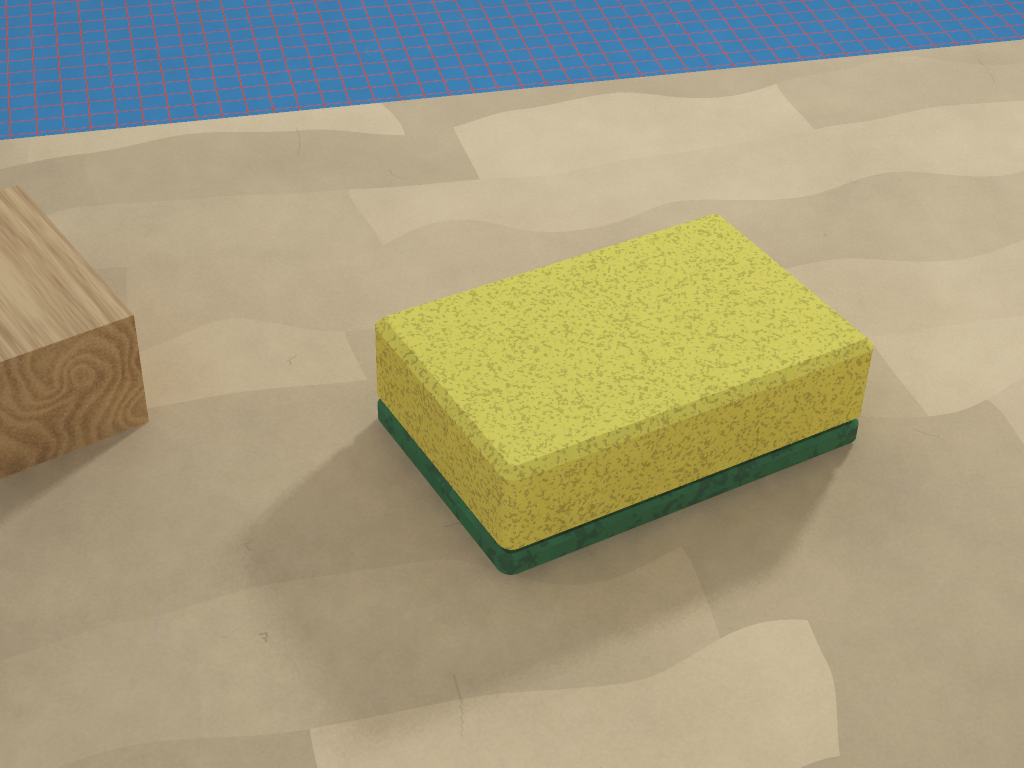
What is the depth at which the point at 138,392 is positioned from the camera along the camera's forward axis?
14.85 inches

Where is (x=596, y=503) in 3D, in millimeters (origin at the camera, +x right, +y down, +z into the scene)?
(17, 24, 348)

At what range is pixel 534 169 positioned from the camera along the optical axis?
471mm

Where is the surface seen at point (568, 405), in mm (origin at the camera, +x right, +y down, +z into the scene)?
(11, 4, 346)

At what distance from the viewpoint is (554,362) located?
357 mm

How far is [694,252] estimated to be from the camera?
0.390 metres

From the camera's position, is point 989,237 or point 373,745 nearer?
point 373,745

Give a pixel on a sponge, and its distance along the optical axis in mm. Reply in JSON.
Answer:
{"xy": [616, 388], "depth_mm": 351}

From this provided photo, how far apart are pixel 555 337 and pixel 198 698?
10.5 centimetres

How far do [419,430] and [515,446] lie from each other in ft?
0.112

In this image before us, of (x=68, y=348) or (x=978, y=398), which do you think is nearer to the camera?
(x=68, y=348)

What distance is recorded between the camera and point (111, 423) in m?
0.377

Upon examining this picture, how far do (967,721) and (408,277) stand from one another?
0.179m

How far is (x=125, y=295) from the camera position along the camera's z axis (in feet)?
1.380

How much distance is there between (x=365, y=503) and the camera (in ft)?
1.195

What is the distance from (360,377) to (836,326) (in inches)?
4.29

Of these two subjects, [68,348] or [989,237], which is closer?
[68,348]

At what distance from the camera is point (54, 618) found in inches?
13.23
